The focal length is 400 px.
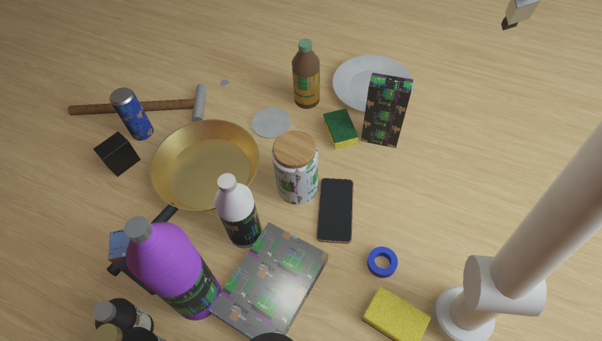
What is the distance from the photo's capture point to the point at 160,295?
60.6 cm

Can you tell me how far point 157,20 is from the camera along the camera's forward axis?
48.16 inches

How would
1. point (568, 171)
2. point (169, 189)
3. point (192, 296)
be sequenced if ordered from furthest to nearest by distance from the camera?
point (169, 189)
point (192, 296)
point (568, 171)

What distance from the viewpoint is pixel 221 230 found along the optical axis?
32.89 inches

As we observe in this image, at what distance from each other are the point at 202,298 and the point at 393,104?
51.6cm

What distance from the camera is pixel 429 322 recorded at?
72.2cm

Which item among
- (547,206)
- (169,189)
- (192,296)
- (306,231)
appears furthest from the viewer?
(169,189)

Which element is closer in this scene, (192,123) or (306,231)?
(306,231)

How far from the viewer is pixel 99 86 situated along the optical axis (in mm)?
1078

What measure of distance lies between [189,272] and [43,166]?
1.926 feet

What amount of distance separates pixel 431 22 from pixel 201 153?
76.2 cm

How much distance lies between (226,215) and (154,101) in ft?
1.54

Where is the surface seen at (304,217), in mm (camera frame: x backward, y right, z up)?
(-845, 7, -98)

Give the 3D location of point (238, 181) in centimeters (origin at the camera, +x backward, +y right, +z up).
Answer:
(-89.4, -14.0, -2.4)

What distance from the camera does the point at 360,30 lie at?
1161 mm

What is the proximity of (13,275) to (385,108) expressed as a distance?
82.1 centimetres

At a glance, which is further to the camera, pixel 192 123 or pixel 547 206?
pixel 192 123

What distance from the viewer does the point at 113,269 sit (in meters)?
0.72

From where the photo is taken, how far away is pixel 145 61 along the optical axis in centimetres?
112.5

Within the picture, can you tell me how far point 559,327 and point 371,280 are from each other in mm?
333

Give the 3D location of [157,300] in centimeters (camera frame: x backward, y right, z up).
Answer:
(-76.2, -27.3, -24.6)

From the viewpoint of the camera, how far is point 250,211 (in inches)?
28.12
